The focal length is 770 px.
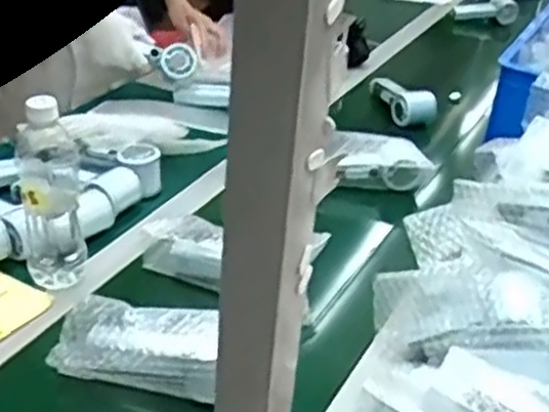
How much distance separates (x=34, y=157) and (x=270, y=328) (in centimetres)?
48.1

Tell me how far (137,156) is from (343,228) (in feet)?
1.198

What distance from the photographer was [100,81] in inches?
51.63

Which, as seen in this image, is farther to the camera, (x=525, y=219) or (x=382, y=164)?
(x=382, y=164)

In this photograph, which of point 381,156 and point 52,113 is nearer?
point 52,113

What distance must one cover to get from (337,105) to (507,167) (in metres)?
0.653

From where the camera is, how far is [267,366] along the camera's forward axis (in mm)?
443

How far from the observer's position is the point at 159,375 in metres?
0.731

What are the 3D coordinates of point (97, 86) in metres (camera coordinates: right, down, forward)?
(-0.302, -0.204, 1.314)

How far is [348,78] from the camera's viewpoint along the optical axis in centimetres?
146.6

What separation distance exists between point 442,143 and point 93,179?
4.948 ft

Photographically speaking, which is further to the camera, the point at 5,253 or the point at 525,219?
the point at 5,253

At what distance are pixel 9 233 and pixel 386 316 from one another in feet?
1.434

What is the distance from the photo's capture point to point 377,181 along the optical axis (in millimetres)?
1121

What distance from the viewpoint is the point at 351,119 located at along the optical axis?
4.969 feet

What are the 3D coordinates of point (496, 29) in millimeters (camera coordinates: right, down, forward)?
(519, -414, 1790)

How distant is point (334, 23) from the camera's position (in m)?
0.354

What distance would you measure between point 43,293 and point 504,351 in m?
0.492

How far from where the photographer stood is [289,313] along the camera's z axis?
1.420 ft

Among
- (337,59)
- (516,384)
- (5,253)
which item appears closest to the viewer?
(516,384)

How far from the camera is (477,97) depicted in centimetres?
212.2

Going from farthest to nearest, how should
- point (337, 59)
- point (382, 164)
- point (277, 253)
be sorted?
point (337, 59) > point (382, 164) > point (277, 253)

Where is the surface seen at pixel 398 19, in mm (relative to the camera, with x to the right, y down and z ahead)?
(276, -412, 1698)
